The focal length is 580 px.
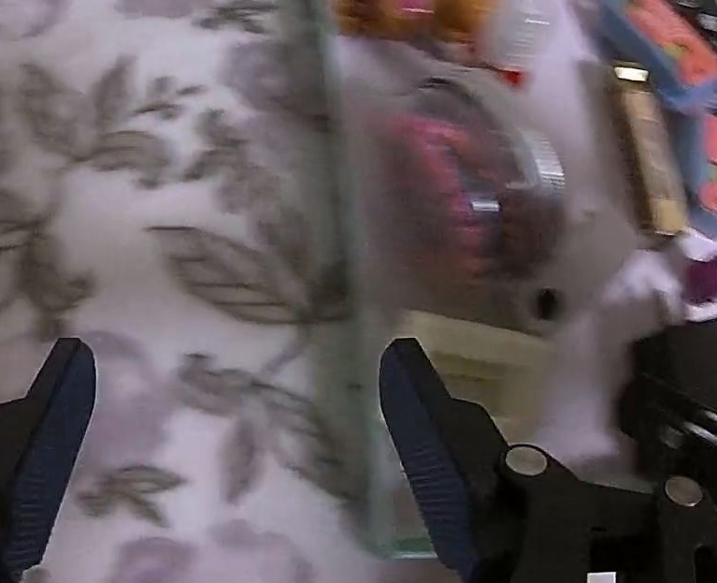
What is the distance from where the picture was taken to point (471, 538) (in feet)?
0.25

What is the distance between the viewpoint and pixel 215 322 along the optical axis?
19.6 centimetres

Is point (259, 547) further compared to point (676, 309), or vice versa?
point (676, 309)

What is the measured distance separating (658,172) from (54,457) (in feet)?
0.76

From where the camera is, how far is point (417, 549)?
6.45 inches

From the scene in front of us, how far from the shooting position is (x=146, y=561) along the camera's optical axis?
6.75 inches

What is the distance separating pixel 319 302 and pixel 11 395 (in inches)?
4.56

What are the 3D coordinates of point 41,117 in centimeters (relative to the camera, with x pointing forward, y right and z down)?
(20.2, -12.9, -7.0)

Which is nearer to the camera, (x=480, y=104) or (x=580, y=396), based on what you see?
(x=480, y=104)

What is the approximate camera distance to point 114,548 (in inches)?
6.71

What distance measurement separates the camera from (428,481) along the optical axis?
0.317ft

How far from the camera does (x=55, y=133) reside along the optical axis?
20.1 cm

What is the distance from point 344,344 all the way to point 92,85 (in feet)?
0.48

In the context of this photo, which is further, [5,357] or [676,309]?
[676,309]

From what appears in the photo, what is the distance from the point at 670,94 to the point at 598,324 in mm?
106

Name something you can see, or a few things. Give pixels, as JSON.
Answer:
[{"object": "tray", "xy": [333, 139]}]

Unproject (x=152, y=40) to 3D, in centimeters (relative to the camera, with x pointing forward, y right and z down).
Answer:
(21.8, -8.6, -10.7)

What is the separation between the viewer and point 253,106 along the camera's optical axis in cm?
21.8
